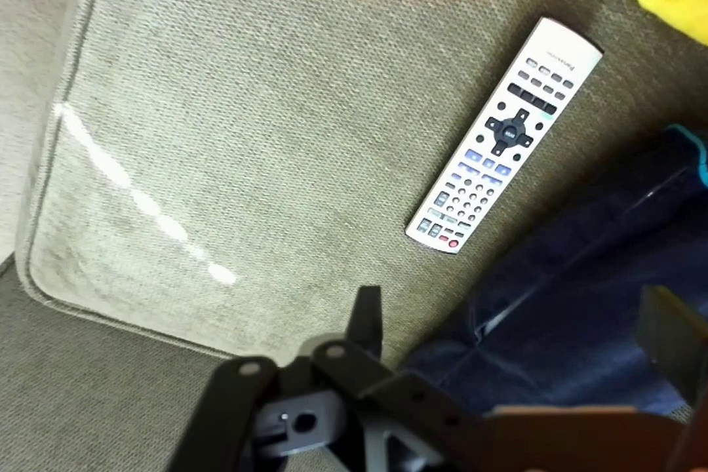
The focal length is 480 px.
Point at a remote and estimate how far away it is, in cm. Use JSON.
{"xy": [558, 56], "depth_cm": 31.4}
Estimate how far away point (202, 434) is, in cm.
8.8
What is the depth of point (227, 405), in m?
0.096
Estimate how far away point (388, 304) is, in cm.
45.0
